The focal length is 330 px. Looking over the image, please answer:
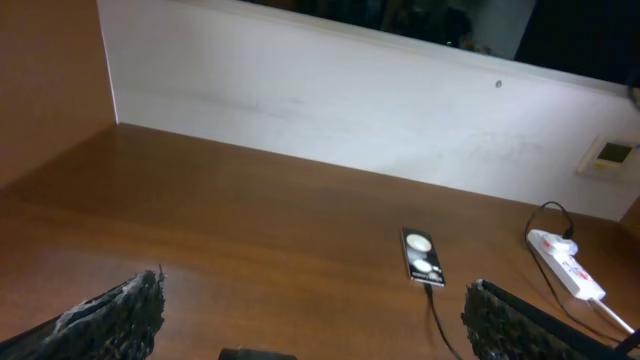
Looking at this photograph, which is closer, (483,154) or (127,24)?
(127,24)

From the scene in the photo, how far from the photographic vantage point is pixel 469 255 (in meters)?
0.733

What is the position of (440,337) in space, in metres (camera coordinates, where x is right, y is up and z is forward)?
(0.194, -0.254, 0.523)

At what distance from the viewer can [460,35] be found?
0.828m

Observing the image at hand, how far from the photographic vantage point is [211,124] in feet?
3.113

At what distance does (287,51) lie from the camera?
84.6 centimetres

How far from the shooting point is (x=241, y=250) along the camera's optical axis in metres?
0.602

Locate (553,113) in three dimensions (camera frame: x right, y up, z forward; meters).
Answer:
(0.653, 0.188, 0.901)

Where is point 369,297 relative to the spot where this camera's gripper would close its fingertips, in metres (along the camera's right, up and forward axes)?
(0.086, -0.170, 0.470)

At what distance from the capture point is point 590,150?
3.091 feet

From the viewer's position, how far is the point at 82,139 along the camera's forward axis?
813 mm

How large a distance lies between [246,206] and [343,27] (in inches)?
19.84

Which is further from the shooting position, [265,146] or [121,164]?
[265,146]

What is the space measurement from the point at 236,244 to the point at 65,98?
0.541 meters

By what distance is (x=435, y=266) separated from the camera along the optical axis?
66.8cm

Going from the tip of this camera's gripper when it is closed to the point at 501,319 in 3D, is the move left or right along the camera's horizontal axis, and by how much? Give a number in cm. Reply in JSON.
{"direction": "right", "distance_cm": 4.7}

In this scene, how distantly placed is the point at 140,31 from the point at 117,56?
10.0 centimetres

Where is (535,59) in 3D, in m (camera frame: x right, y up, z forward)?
(0.568, 0.320, 0.850)

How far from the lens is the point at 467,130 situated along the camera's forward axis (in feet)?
3.065

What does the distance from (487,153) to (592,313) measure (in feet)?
1.561

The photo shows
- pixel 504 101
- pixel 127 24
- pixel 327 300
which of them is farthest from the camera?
pixel 504 101

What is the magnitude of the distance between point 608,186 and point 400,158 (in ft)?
2.188

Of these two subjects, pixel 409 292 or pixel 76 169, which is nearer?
pixel 409 292

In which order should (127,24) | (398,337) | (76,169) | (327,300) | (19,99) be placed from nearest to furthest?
(398,337) < (327,300) < (19,99) < (76,169) < (127,24)

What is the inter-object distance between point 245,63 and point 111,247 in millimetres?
553

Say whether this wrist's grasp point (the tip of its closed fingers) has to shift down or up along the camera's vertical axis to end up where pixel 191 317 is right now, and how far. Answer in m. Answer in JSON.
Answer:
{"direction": "down", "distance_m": 0.164}

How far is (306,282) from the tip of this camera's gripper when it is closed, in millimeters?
495
